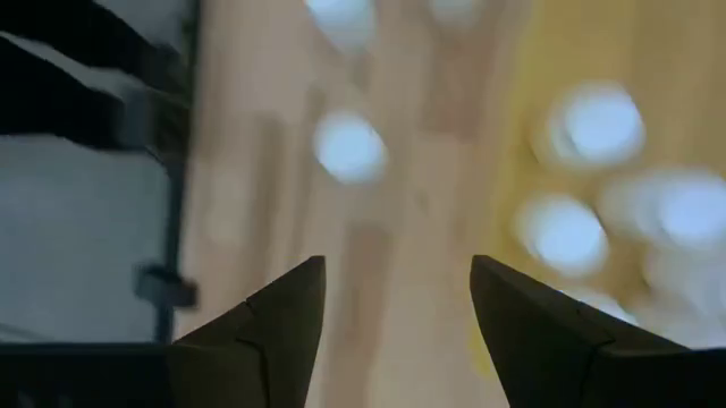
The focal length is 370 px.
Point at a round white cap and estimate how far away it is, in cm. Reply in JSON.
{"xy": [352, 154], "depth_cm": 21.9}
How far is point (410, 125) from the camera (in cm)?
28.0
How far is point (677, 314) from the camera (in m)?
0.218
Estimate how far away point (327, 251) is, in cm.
29.9
